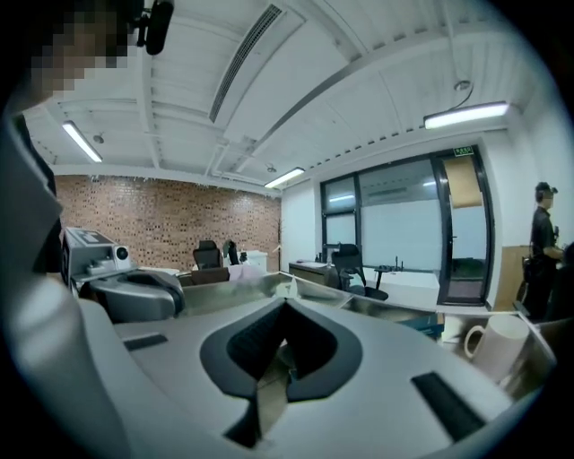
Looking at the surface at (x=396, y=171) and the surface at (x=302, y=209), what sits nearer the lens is the surface at (x=396, y=171).
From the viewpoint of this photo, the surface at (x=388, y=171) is 224 centimetres away.
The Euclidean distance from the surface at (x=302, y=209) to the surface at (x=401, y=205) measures 236 centimetres.
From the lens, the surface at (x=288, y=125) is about 157 centimetres away.
